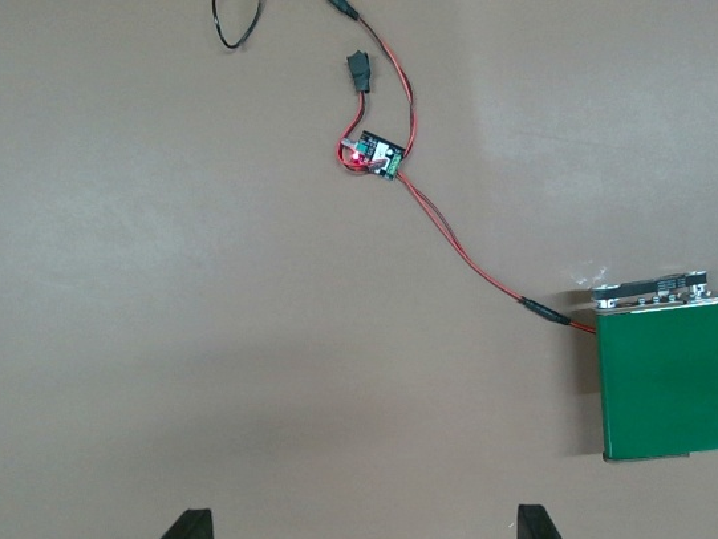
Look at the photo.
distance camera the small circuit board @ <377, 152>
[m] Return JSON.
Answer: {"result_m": 0.537}
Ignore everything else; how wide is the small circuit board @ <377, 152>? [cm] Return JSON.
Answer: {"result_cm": 3.4}
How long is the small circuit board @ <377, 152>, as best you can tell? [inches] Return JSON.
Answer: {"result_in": 2.0}
